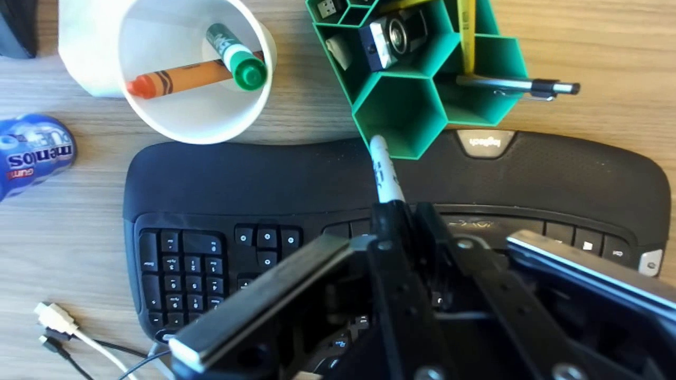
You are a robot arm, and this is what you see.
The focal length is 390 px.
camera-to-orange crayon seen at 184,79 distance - 0.239 m
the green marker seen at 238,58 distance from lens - 0.214 m
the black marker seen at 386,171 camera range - 0.190 m
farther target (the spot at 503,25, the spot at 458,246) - the spot at 503,25
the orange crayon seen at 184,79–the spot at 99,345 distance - 0.350 m
